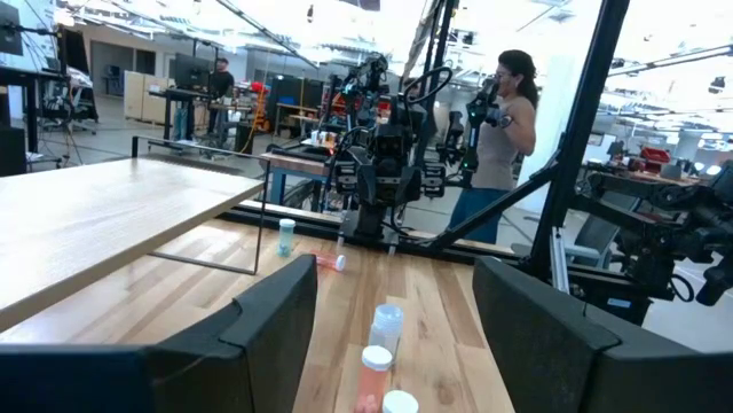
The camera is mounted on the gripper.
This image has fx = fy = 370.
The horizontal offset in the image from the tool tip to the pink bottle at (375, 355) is five millimetres to the left.
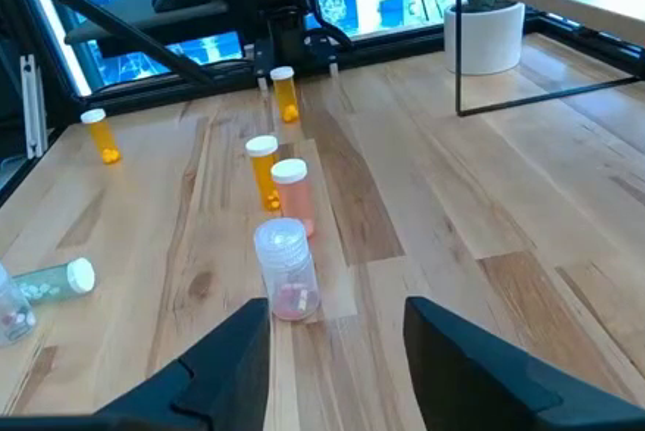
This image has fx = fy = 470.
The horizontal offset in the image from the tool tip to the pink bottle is twenty millimetres to the left.
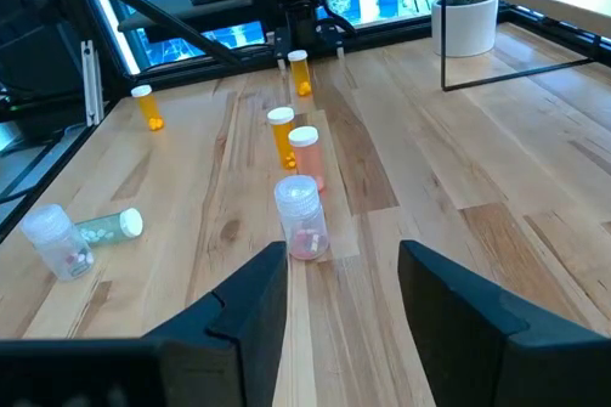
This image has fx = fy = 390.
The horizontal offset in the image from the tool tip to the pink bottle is twenty millimetres to the left.
